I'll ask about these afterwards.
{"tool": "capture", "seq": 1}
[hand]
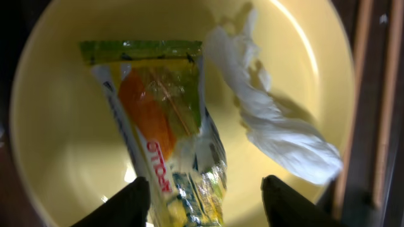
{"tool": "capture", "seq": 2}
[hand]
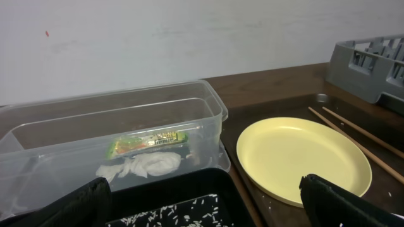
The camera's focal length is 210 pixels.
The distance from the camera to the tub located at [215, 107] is 0.294 m.
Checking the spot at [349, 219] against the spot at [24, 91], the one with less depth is the spot at [349, 219].
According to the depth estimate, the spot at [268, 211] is 0.249 m from the camera.
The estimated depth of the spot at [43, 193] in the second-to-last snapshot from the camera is 0.091 m.
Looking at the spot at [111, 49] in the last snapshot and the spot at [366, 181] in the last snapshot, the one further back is the spot at [111, 49] in the last snapshot.
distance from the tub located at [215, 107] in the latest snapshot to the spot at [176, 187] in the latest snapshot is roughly 0.120 m
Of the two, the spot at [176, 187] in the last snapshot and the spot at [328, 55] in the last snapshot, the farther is the spot at [328, 55] in the last snapshot.
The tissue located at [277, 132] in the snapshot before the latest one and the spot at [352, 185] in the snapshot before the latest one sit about 0.138 m from each other.
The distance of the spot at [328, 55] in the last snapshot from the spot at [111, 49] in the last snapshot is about 0.680 m.
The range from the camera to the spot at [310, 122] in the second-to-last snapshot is 0.150 m.
